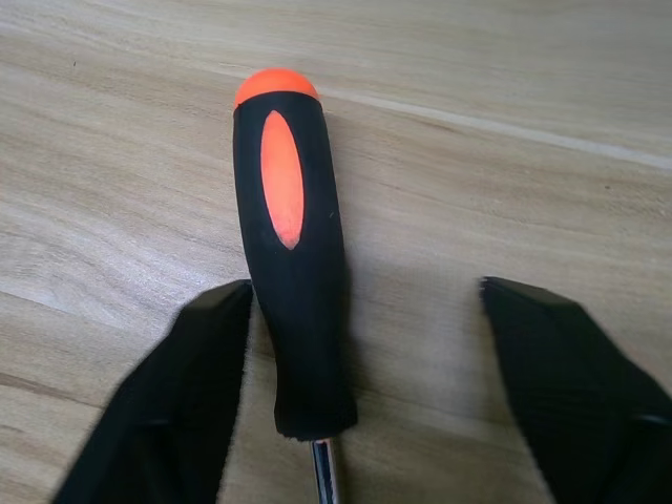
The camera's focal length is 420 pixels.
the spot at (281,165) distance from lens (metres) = 0.09
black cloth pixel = no black cloth visible
